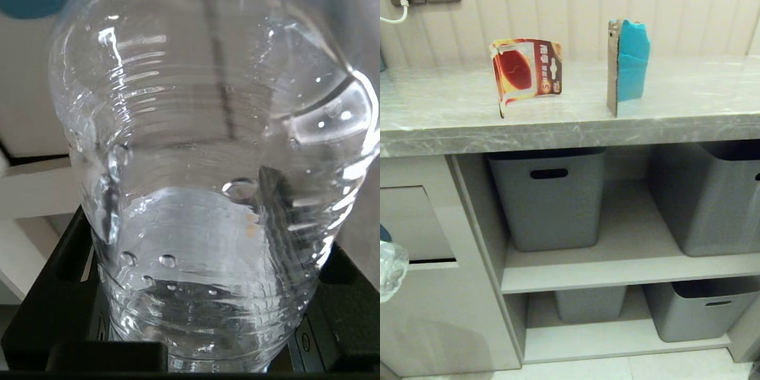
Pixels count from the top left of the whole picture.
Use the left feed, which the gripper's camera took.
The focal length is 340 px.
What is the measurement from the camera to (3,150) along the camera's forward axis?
11.10 inches

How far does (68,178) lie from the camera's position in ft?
0.93

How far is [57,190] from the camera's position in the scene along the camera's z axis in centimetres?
29.2

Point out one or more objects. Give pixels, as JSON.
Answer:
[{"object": "bottle", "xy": [213, 158]}]

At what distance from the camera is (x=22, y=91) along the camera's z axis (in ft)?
0.80

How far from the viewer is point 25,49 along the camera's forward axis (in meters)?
0.22

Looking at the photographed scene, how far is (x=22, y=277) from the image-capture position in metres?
0.49

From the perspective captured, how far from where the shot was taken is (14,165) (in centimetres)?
29.3
